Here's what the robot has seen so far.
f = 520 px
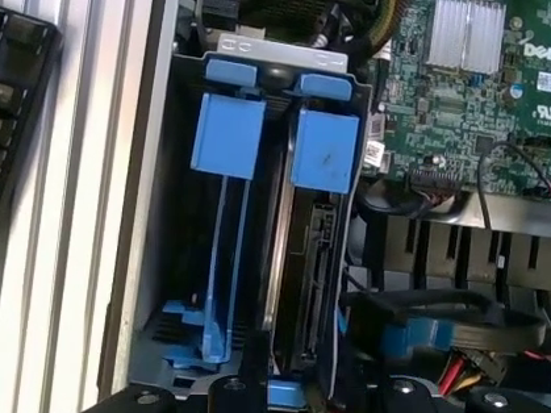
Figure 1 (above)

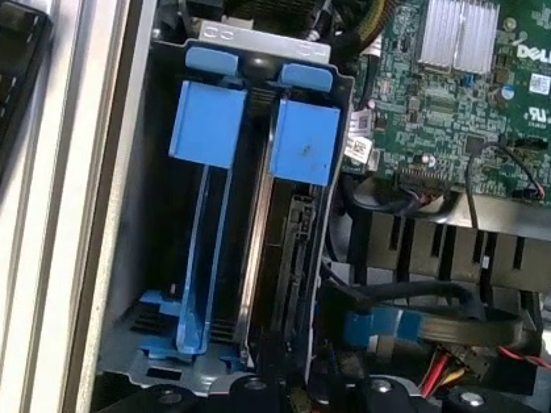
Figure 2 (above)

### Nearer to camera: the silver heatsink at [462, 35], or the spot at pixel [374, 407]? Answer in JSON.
{"estimate": "spot at pixel [374, 407]"}

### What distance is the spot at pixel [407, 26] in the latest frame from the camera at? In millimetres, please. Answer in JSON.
{"estimate_mm": 316}

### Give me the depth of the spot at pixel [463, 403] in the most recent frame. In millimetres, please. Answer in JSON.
{"estimate_mm": 101}

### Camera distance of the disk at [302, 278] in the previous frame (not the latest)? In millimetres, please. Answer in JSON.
{"estimate_mm": 184}

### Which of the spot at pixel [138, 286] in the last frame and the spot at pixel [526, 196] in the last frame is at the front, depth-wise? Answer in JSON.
{"estimate": "spot at pixel [138, 286] in the last frame"}

